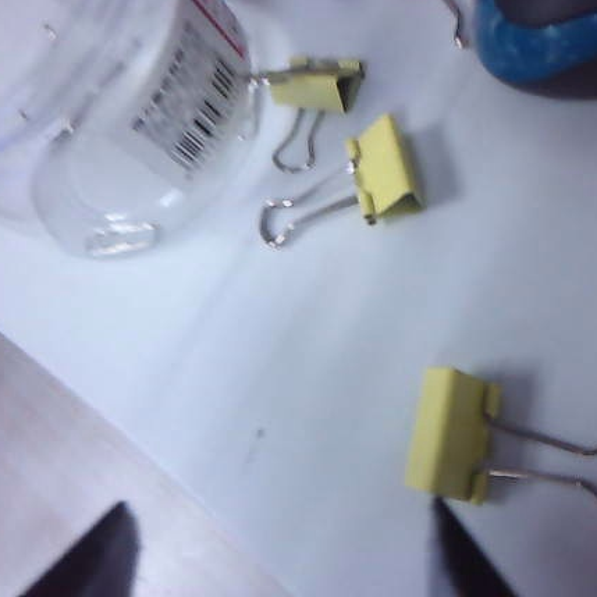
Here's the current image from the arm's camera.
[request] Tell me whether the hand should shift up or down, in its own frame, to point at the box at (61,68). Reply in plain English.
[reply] Shift up.
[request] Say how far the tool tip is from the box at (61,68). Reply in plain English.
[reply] Estimated at 115 mm.
